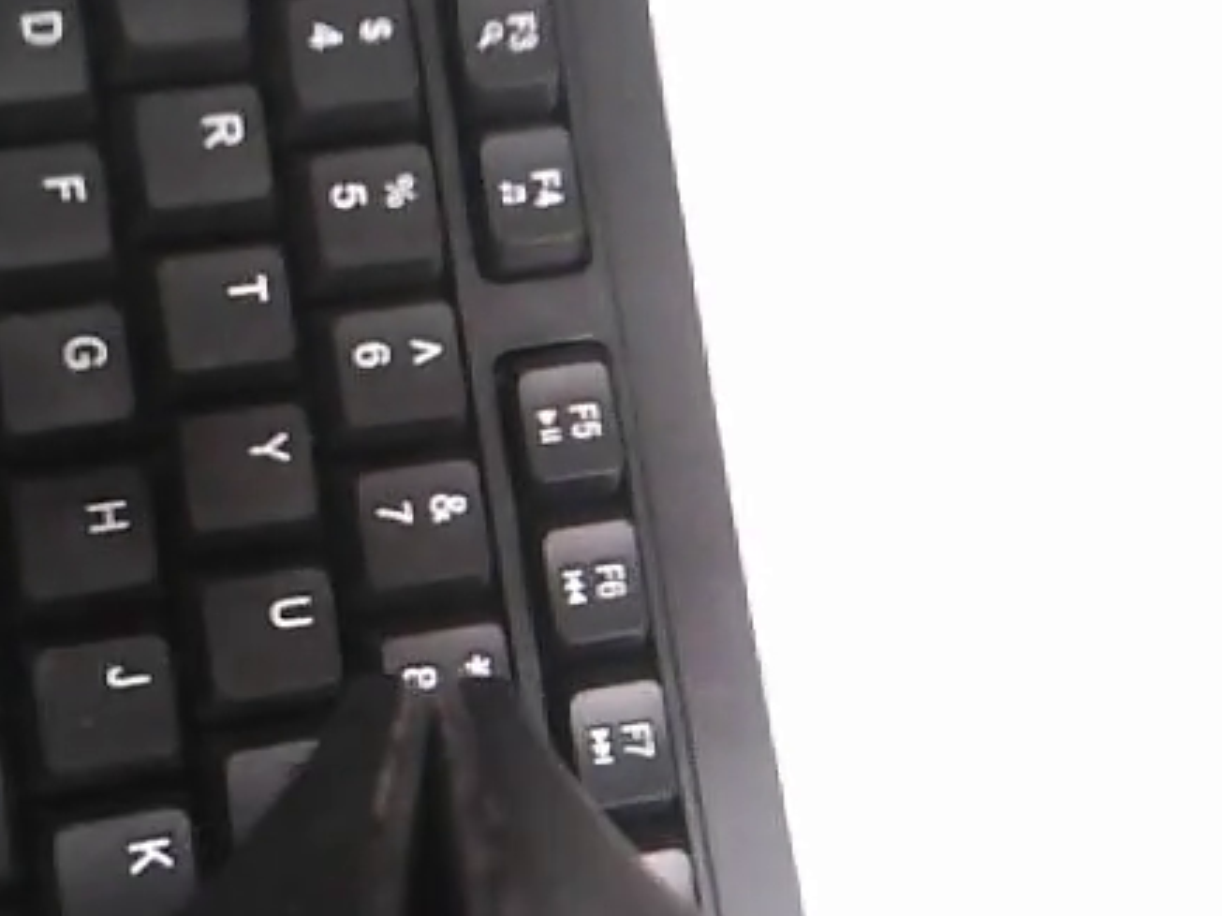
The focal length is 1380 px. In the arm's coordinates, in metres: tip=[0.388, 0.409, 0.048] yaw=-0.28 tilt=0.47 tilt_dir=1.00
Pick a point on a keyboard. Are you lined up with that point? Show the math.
Keyboard: pixel (105, 290)
Spot straight below the gripper: (370, 787)
Error right in the picture ~ -0.033 m
Error up in the picture ~ 0.055 m
Picture right, in the arm's axes = (cos(yaw), sin(yaw)) = (cos(-0.28), sin(-0.28)) = (0.961, -0.276)
Picture up, in the arm's axes = (-sin(yaw), cos(yaw)) = (0.276, 0.961)
Move = error right * picture right + error up * picture up = -0.033 * (0.961, -0.276) + 0.055 * (0.276, 0.961) = (-0.017, 0.062) m
Target = tip + move = (0.388, 0.409) + (-0.017, 0.062) = (0.371, 0.471) m
Length of the move = sqrt((-0.017)**2 + 0.062**2) = 0.064 m
Lined up (within 0.02 m)? 0.064 >= 0.02, so no
